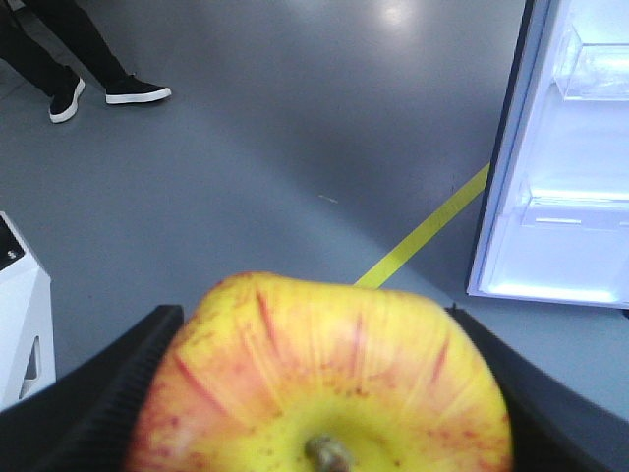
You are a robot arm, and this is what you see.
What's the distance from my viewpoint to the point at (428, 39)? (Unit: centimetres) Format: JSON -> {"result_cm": 209.2}
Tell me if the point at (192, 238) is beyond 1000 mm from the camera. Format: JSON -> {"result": true}
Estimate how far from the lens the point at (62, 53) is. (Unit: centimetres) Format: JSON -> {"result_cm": 236.5}
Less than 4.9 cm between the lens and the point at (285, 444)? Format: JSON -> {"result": false}
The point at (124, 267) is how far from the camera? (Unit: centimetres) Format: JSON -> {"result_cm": 145.3}
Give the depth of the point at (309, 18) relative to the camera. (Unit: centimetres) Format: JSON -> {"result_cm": 235.1}
